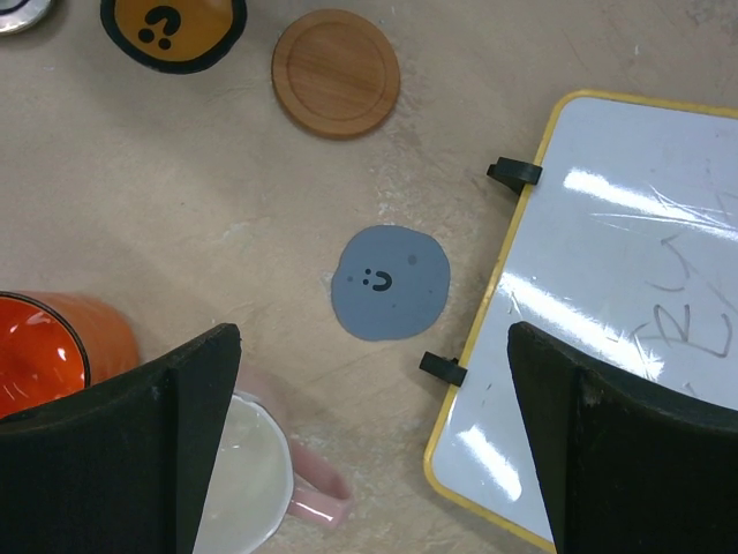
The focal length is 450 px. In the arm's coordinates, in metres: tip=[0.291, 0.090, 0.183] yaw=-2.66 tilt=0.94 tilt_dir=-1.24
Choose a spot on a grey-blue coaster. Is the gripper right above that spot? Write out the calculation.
Grey-blue coaster: at (390, 283)
Spot straight below the gripper: (326, 314)
Offset right in the image ≈ 0.045 m
Offset up in the image ≈ 0.022 m
Image right, in the arm's axes = (cos(yaw), sin(yaw)) = (cos(-2.66), sin(-2.66)) = (-0.886, -0.463)
Image up, in the arm's axes = (-sin(yaw), cos(yaw)) = (0.463, -0.886)
Move = offset right × image right + offset up × image up = 0.045 × (-0.886, -0.463) + 0.022 × (0.463, -0.886) = (-0.030, -0.040) m
Goal = tip + move = (0.291, 0.090) + (-0.030, -0.040) = (0.261, 0.050) m
Distance to move = √((-0.030)² + (-0.040)²) = 0.050 m
Lined up (within 0.02 m)? 0.050 ≥ 0.02, so no
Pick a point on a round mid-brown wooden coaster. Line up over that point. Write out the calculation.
Round mid-brown wooden coaster: at (334, 62)
Spot straight below the gripper: (326, 314)
Offset right in the image ≈ 0.005 m
Offset up in the image ≈ 0.177 m
Image right, in the arm's axes = (cos(yaw), sin(yaw)) = (cos(-2.66), sin(-2.66)) = (-0.886, -0.463)
Image up, in the arm's axes = (-sin(yaw), cos(yaw)) = (0.463, -0.886)
Move = offset right × image right + offset up × image up = 0.005 × (-0.886, -0.463) + 0.177 × (0.463, -0.886) = (0.078, -0.159) m
Goal = tip + move = (0.291, 0.090) + (0.078, -0.159) = (0.369, -0.069) m
Distance to move = √(0.078² + (-0.159)²) = 0.177 m
Lined up to begin with (within 0.02 m)? 0.177 ≥ 0.02, so no
